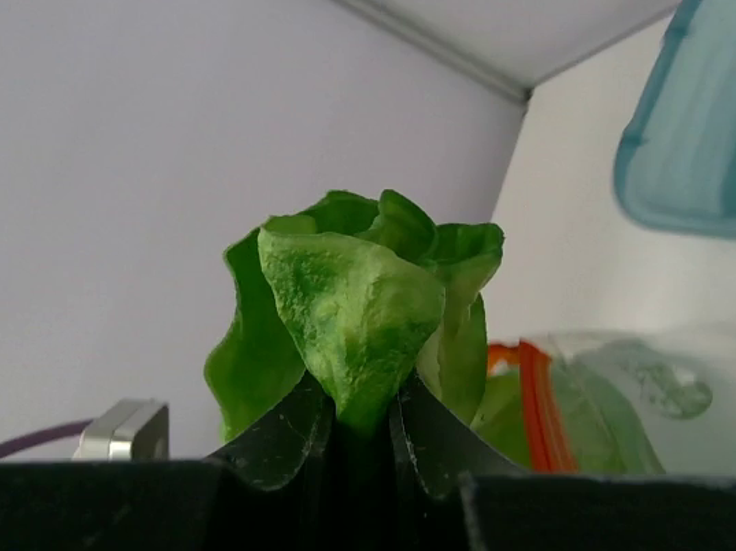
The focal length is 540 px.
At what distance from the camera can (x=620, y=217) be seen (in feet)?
1.762

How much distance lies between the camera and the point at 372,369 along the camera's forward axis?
9.3 cm

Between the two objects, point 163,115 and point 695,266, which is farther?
point 163,115

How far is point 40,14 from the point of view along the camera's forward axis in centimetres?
67.8

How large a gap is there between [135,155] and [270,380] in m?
0.674

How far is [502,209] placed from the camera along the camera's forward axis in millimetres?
773

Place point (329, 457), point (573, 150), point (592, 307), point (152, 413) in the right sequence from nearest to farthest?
point (329, 457), point (152, 413), point (592, 307), point (573, 150)

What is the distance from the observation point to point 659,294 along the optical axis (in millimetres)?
453

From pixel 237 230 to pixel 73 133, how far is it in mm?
237

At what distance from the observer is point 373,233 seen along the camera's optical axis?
13.1cm

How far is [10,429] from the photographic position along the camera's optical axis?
2.192 feet

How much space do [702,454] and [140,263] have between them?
25.77 inches

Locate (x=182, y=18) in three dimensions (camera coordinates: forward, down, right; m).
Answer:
(0.730, -0.347, -0.250)

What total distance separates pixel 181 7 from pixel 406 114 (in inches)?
13.63

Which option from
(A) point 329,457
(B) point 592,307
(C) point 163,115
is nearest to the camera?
(A) point 329,457

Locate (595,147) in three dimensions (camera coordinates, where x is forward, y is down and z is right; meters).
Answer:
(0.620, -0.150, 0.266)

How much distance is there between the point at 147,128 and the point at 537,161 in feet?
1.730

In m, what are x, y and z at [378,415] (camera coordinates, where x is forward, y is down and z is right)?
(0.095, 0.025, 0.002)

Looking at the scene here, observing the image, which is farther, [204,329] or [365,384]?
[204,329]

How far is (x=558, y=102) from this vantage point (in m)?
0.740

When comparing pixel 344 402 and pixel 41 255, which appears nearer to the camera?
pixel 344 402

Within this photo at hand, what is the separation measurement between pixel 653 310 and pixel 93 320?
64.8 centimetres

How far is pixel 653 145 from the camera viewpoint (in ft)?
1.421
